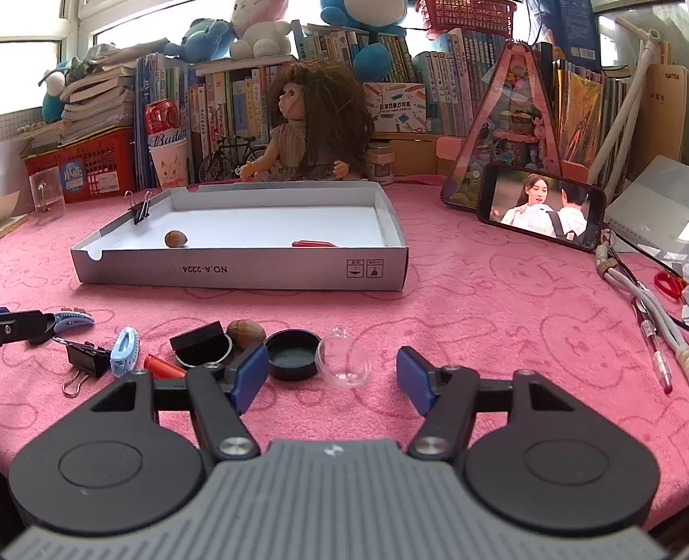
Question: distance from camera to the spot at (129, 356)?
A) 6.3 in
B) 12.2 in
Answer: A

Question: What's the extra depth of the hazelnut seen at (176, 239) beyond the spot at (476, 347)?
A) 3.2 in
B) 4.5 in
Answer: B

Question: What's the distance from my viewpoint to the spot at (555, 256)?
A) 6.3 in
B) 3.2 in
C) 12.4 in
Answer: C

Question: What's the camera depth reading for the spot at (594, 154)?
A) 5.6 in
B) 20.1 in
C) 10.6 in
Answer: B

